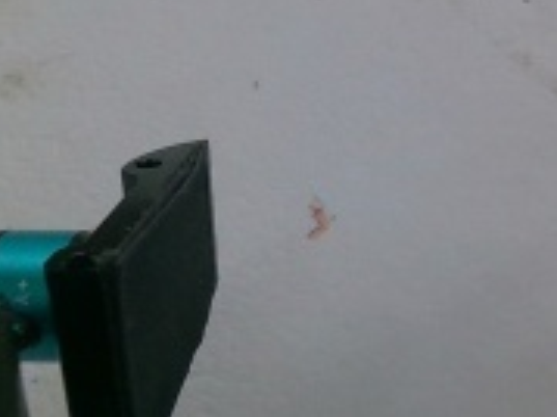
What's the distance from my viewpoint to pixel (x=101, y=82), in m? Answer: Around 0.219 meters.
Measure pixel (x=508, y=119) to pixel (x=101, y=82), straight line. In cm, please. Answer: Around 12.9 centimeters.
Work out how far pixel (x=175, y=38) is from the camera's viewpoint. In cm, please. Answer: Around 22.8 centimeters.
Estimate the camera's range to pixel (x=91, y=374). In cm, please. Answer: Around 7.8 centimeters.
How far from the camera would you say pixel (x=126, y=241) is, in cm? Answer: Around 7.7 centimeters.
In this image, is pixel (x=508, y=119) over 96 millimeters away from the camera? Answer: Yep.
